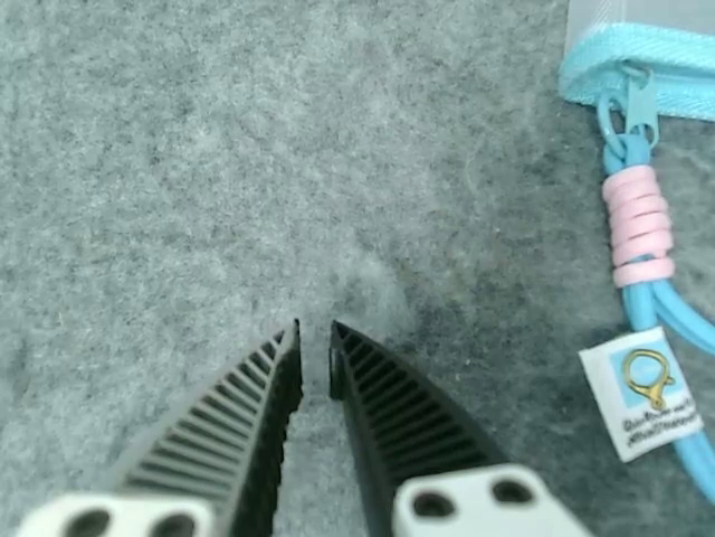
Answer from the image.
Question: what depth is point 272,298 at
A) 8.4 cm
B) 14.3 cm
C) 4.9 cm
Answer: B

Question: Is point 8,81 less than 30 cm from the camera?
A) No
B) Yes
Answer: B

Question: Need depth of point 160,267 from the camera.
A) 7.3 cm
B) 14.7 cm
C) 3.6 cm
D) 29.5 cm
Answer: B

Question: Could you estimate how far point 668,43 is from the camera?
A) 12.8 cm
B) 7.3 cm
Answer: A

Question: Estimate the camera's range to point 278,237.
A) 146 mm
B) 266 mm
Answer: A

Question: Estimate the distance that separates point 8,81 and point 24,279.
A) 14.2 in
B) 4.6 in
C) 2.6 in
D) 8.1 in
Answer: C

